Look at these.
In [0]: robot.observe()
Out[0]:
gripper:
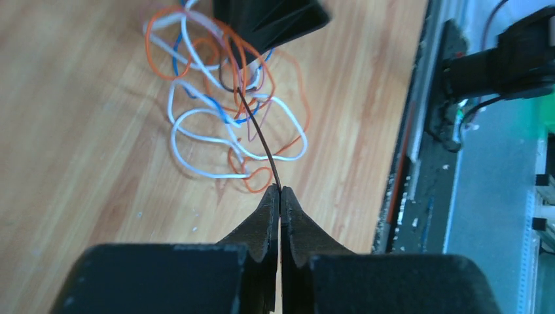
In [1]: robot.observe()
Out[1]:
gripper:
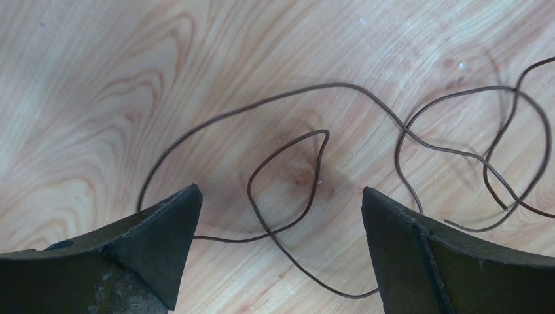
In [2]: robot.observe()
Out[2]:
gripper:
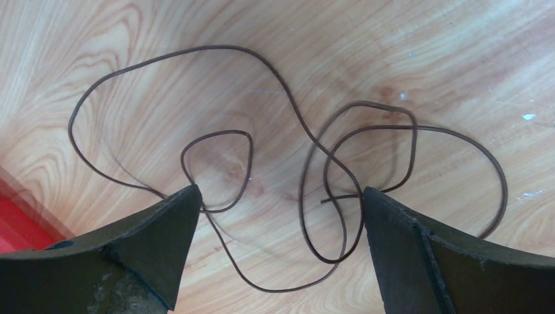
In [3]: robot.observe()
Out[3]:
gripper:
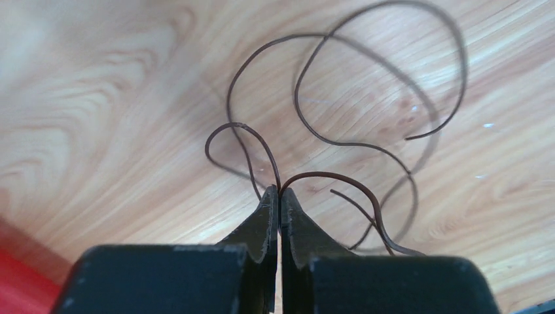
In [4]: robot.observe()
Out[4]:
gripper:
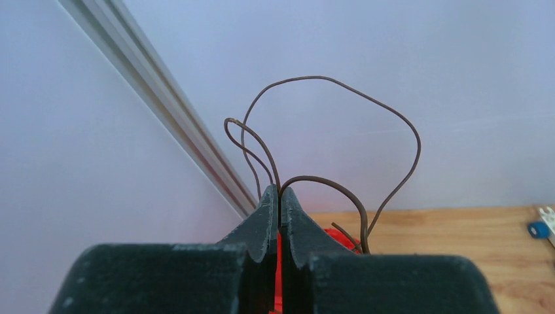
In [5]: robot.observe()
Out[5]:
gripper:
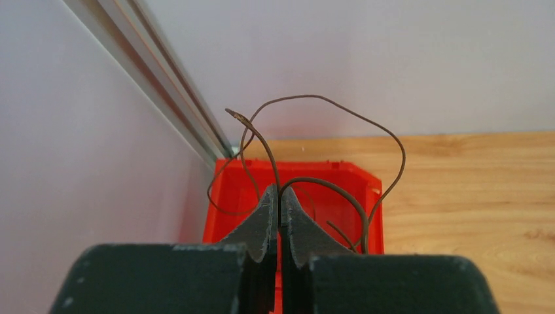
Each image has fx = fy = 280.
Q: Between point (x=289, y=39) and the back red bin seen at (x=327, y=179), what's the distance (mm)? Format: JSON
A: {"result_mm": 143}
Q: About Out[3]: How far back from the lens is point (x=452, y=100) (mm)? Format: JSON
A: {"result_mm": 165}
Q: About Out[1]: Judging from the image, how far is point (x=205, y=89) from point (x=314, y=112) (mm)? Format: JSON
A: {"result_mm": 55}
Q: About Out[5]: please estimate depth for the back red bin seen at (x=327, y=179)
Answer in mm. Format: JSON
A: {"result_mm": 296}
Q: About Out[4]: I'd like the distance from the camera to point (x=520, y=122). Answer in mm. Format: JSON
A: {"result_mm": 330}
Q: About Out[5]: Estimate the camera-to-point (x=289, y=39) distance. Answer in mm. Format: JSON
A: {"result_mm": 222}
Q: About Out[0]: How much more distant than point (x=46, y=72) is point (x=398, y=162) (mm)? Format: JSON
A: {"result_mm": 205}
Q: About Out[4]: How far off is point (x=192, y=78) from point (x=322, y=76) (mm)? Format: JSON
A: {"result_mm": 144}
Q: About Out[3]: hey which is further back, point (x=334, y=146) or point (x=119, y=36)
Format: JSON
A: {"result": "point (x=334, y=146)"}
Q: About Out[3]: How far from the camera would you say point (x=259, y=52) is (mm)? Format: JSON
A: {"result_mm": 146}
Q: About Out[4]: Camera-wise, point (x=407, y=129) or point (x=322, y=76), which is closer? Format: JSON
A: {"result": "point (x=322, y=76)"}
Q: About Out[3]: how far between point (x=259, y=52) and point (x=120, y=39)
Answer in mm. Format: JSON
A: {"result_mm": 69}
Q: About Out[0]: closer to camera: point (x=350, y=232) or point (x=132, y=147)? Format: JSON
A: {"result": "point (x=132, y=147)"}
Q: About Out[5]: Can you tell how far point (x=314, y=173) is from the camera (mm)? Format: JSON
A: {"result_mm": 289}
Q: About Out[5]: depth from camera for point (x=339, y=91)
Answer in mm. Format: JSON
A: {"result_mm": 286}
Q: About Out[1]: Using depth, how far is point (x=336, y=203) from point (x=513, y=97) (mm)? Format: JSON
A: {"result_mm": 108}
